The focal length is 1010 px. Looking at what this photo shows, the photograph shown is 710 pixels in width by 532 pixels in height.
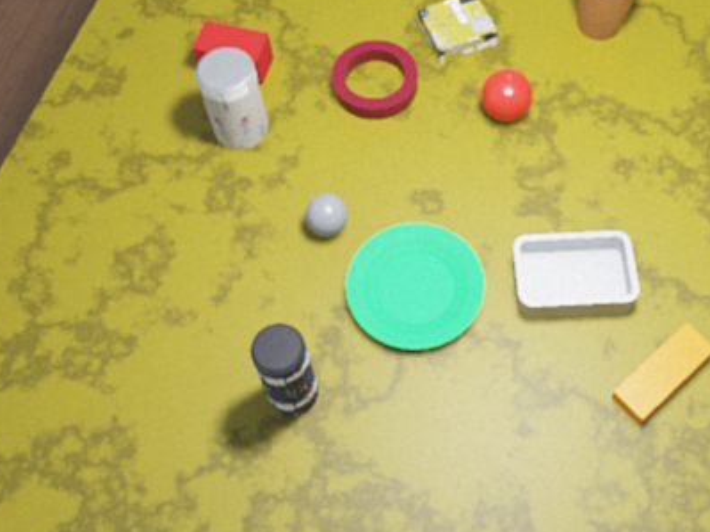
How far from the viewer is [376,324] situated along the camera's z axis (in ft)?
3.66

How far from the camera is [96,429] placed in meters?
1.10

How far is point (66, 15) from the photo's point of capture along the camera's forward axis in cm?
238.0

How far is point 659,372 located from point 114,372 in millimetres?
584

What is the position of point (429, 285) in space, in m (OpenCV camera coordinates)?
(0.085, 0.022, 1.141)

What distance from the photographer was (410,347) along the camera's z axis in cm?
109.8

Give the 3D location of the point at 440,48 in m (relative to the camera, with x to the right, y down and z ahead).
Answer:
(0.108, -0.275, 1.261)

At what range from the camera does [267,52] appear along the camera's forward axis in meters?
1.27

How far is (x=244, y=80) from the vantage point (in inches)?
44.95

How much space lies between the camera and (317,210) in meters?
1.15

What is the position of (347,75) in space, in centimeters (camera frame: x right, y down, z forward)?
(-0.9, -24.3, 128.1)

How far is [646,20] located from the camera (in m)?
1.29

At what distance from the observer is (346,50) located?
127.4cm
